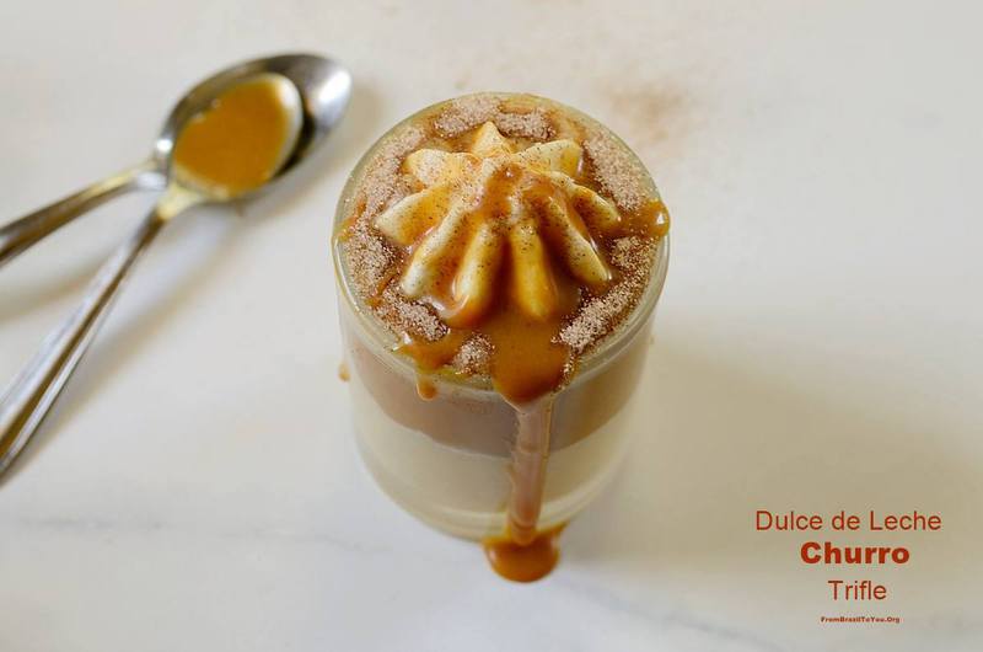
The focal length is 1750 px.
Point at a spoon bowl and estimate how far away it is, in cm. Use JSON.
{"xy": [293, 69], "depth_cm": 49.4}
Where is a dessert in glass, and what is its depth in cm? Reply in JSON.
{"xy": [497, 315], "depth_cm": 36.6}
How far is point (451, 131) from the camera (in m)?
0.395
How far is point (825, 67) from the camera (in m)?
0.502
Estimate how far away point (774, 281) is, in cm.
45.9
